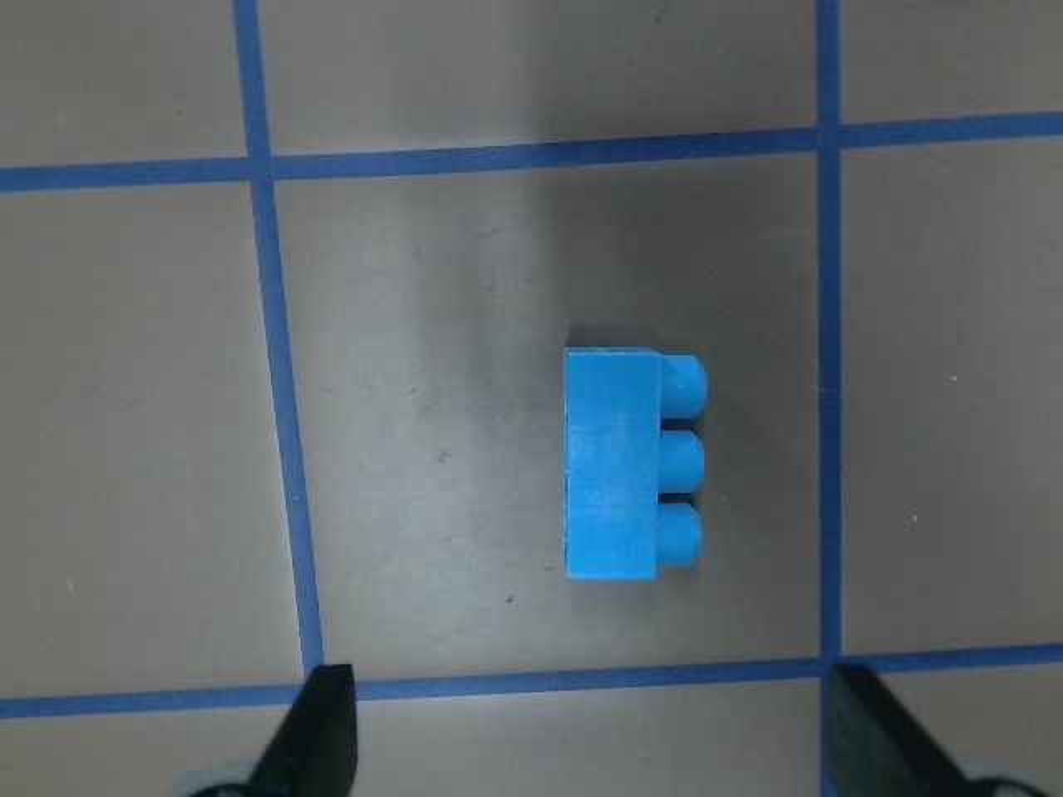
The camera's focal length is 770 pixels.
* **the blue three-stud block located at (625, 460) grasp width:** 58 mm
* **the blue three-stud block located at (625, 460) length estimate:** 95 mm
